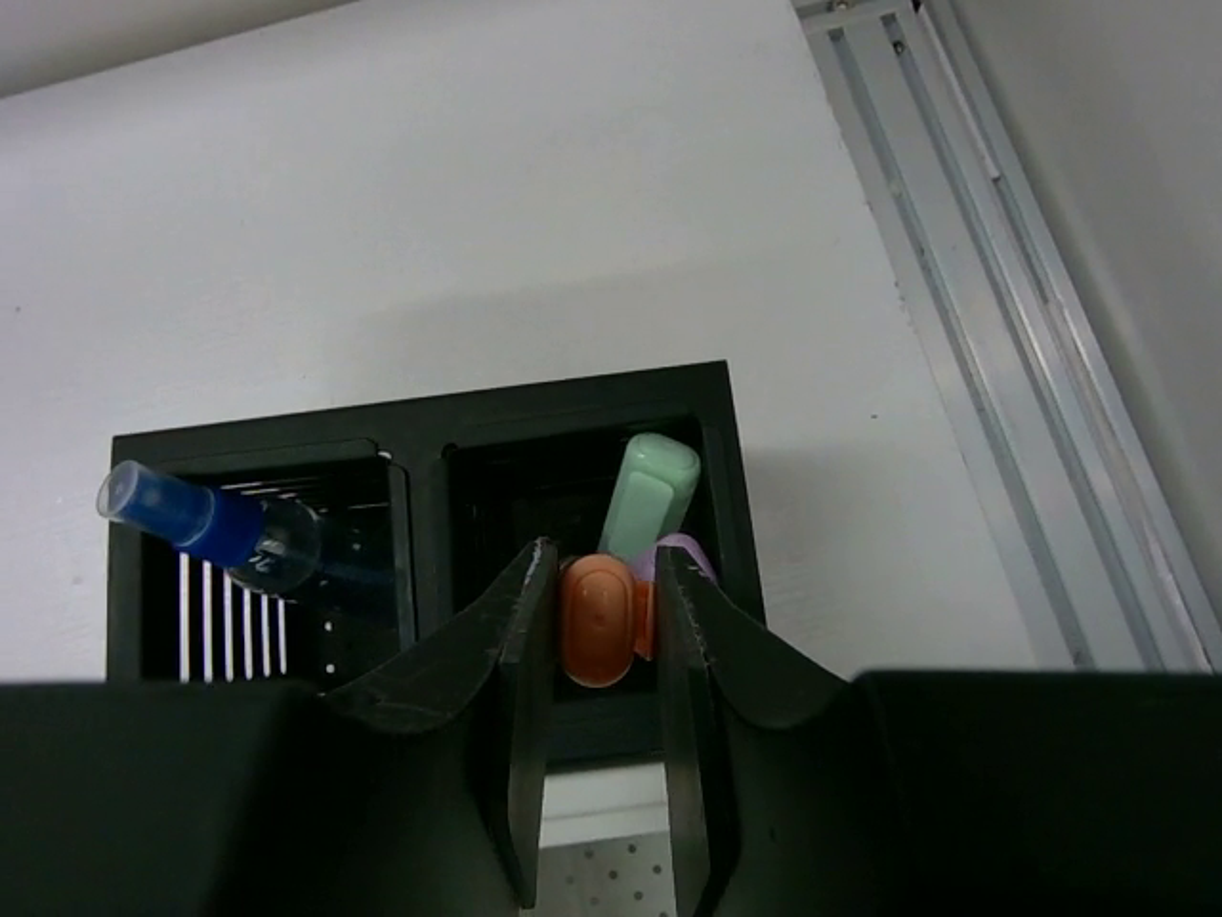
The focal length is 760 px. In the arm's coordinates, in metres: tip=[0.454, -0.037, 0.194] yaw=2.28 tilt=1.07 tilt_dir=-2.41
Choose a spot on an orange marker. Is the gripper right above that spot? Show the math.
Orange marker: pixel (606, 621)
Where the gripper would land: (604, 560)
Offset right in the picture ≈ 0.002 m
Offset up in the picture ≈ -0.012 m
Picture right, in the arm's axes = (cos(yaw), sin(yaw)) = (cos(2.28), sin(2.28)) = (-0.651, 0.759)
Picture up, in the arm's axes = (-sin(yaw), cos(yaw)) = (-0.759, -0.651)
Move = offset right × picture right + offset up × picture up = 0.002 × (-0.651, 0.759) + (-0.012) × (-0.759, -0.651) = (0.008, 0.009) m
New position = tip + move = (0.454, -0.037) + (0.008, 0.009) = (0.462, -0.028) m
Distance to move = √(0.008² + 0.009²) = 0.012 m
Lined up (within 0.02 m)? 0.012 < 0.02, so yes
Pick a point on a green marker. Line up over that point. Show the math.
Green marker: pixel (650, 493)
Where the gripper would land: (604, 560)
Offset right in the picture ≈ 0.010 m
Offset up in the picture ≈ 0.024 m
Picture right, in the arm's axes = (cos(yaw), sin(yaw)) = (cos(2.28), sin(2.28)) = (-0.651, 0.759)
Picture up, in the arm's axes = (-sin(yaw), cos(yaw)) = (-0.759, -0.651)
Move = offset right × picture right + offset up × picture up = 0.010 × (-0.651, 0.759) + 0.024 × (-0.759, -0.651) = (-0.025, -0.008) m
New position = tip + move = (0.454, -0.037) + (-0.025, -0.008) = (0.429, -0.045) m
Distance to move = √((-0.025)² + (-0.008)²) = 0.026 m
Lined up before the move (within 0.02 m)? 0.026 ≥ 0.02, so no
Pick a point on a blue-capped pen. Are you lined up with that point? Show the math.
Blue-capped pen: pixel (210, 520)
Where the gripper would land: (604, 560)
Offset right in the picture ≈ -0.118 m
Offset up in the picture ≈ 0.017 m
Picture right, in the arm's axes = (cos(yaw), sin(yaw)) = (cos(2.28), sin(2.28)) = (-0.651, 0.759)
Picture up, in the arm's axes = (-sin(yaw), cos(yaw)) = (-0.759, -0.651)
Move = offset right × picture right + offset up × picture up = -0.118 × (-0.651, 0.759) + 0.017 × (-0.759, -0.651) = (0.064, -0.101) m
New position = tip + move = (0.454, -0.037) + (0.064, -0.101) = (0.518, -0.138) m
Distance to move = √(0.064² + (-0.101)²) = 0.120 m
Lined up (within 0.02 m)? 0.120 ≥ 0.02, so no
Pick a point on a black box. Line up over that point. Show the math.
Black box: pixel (430, 430)
Where the gripper would land: (604, 560)
Offset right in the picture ≈ -0.054 m
Offset up in the picture ≈ 0.042 m
Picture right, in the arm's axes = (cos(yaw), sin(yaw)) = (cos(2.28), sin(2.28)) = (-0.651, 0.759)
Picture up, in the arm's axes = (-sin(yaw), cos(yaw)) = (-0.759, -0.651)
Move = offset right × picture right + offset up × picture up = -0.054 × (-0.651, 0.759) + 0.042 × (-0.759, -0.651) = (0.003, -0.068) m
New position = tip + move = (0.454, -0.037) + (0.003, -0.068) = (0.457, -0.105) m
Distance to move = √(0.003² + (-0.068)²) = 0.068 m
Lined up before the move (within 0.02 m)? 0.068 ≥ 0.02, so no
